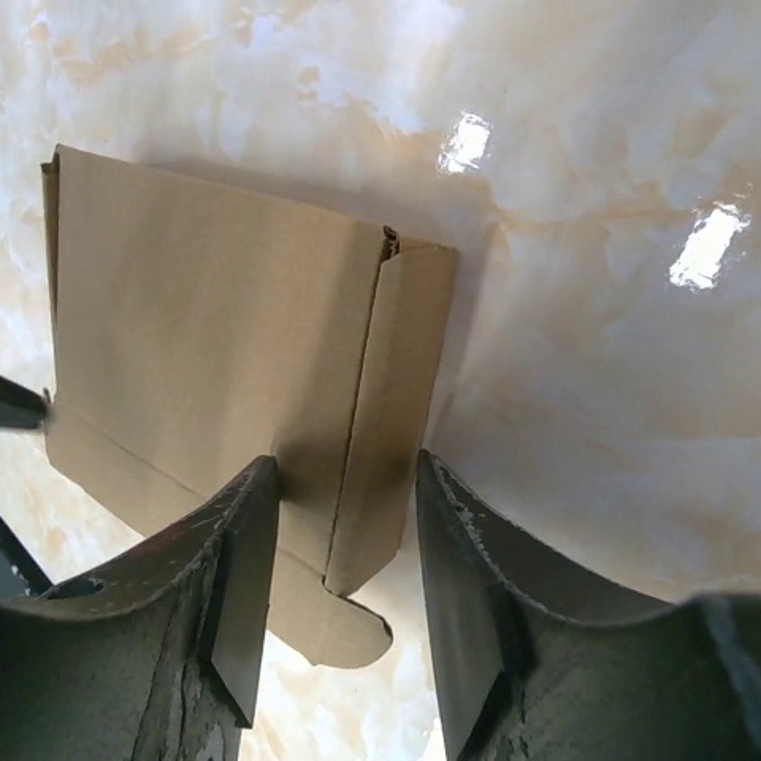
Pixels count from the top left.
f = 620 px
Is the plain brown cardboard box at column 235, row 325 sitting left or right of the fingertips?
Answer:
Left.
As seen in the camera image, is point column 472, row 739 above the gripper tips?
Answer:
No.
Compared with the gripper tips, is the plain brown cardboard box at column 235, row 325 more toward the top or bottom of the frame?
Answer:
Top.
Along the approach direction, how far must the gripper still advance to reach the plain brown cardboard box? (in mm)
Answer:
26 mm.
